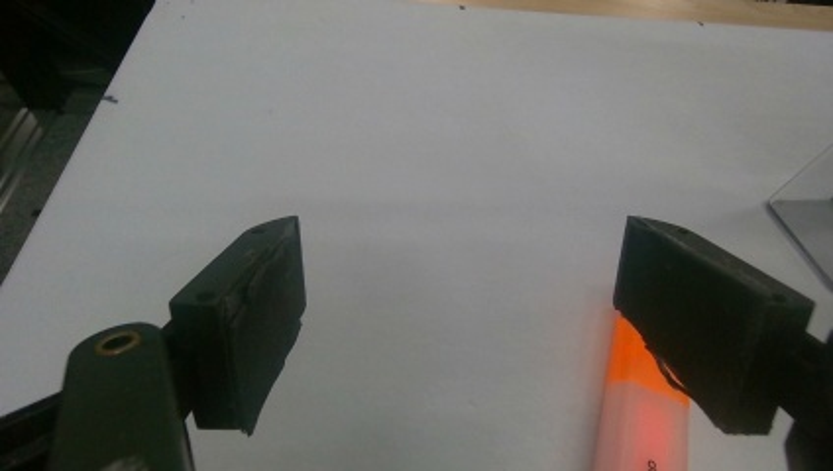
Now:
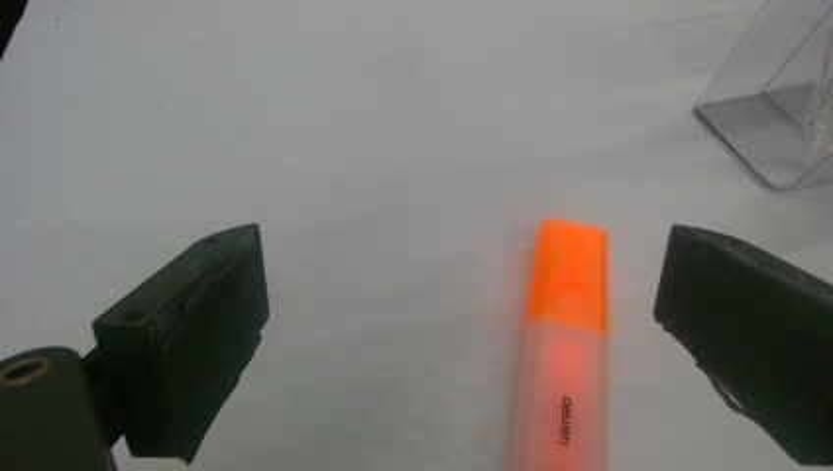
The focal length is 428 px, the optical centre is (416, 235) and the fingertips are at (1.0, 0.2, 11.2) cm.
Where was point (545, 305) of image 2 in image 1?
[629, 367]
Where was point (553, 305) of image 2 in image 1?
[636, 369]
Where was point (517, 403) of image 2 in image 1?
[599, 459]
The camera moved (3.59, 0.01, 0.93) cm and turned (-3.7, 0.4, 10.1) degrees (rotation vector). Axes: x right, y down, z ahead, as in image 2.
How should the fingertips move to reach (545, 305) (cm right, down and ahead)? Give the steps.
Match in image 1: (629, 367)
Lens distortion: small
With the camera's turn undone = (629, 367) rotated by (3.7, -0.4, -10.1) degrees = (639, 299)
Disparity in x = 639 − 545 = 94 px
Pixels from centre = 639 − 416 = 223 px
Depth = (focal length × move right − pixels from centre × move ahead) ÷ disparity = (428 × 3.59 − 223 × 0.93) ÷ 94 = (1536.52 − 207.39) ÷ 94 = 1329.13 ÷ 94 = 14.1 cm
Right of the camera = (x − centre x) × depth ÷ focal length = (545 − 416) × 14.1 ÷ 428 = 4.2 cm
Down from the camera = (y − centre y) × depth ÷ focal length = (305 − 235) × 14.1 ÷ 428 = 2.3 cm
From the fingertips = (right, down, depth) − fingertips = (4.2, 2.3, 14.1) − (1.0, 0.2, 11.2) = (3.2, 2.1, 2.9) cm
Between the fingers? no
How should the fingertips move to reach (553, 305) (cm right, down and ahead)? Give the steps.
Match in image 1: (636, 369)
Lens distortion: small
With the camera's turn undone = (636, 369) rotated by (3.7, -0.4, -10.1) degrees = (646, 300)
Disparity in x = 646 − 553 = 93 px
Pixels from centre = 646 − 416 = 230 px
Depth = (focal length × move right − pixels from centre × move ahead) ÷ disparity = (428 × 3.59 − 230 × 0.93) ÷ 93 = (1536.52 − 213.9) ÷ 93 = 1322.62 ÷ 93 = 14.2 cm
Right of the camera = (x − centre x) × depth ÷ focal length = (553 − 416) × 14.2 ÷ 428 = 4.5 cm
Down from the camera = (y − centre y) × depth ÷ focal length = (305 − 235) × 14.2 ÷ 428 = 2.3 cm
From the fingertips = (right, down, depth) − fingertips = (4.5, 2.3, 14.2) − (1.0, 0.2, 11.2) = (3.5, 2.1, 3.0) cm
Between the fingers? no
